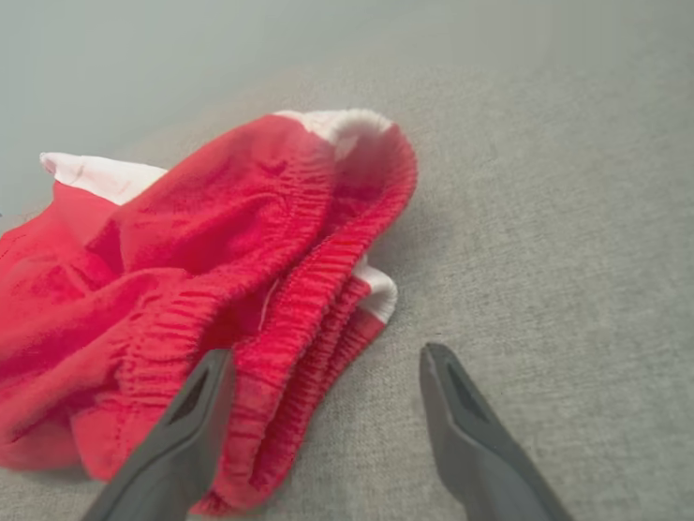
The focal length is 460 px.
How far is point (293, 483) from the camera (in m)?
0.125
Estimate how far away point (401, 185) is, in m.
0.138
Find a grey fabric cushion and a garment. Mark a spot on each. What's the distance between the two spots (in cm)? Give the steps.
Grey fabric cushion: pixel (652, 245), depth ≈ 11.9 cm
Garment: pixel (194, 260), depth ≈ 14.7 cm
Gap across the image ≈ 12.7 cm
Depth gap = 14.7 - 11.9 = 2.8 cm
Straight-line distance = sqrt(gap across the image^2 + depth gap^2) = sqrt(12.7^2 + 2.8^2) = 13.0 cm
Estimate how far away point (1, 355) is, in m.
0.154
